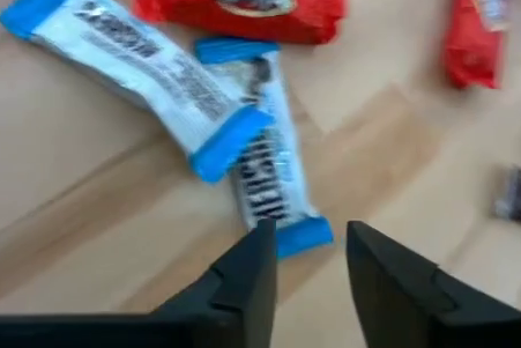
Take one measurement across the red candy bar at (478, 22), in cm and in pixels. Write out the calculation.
Physical size ≈ 2.8 cm
Edges: (452, 18), (506, 27)
Size in pixels = sqrt((506 - 452)^2 + (27 - 18)^2) = 55 px
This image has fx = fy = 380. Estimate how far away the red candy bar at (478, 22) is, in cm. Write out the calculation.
Depth = focal length * physical size / size in pixels = 380 * 2.8 / 55 = 19.3 cm
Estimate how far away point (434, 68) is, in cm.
19.3
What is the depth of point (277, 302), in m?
0.15
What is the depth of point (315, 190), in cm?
16.5
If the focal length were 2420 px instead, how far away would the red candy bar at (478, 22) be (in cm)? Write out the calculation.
Depth = focal length * physical size / size in pixels = 2420 * 2.8 / 55 = 123.2 cm
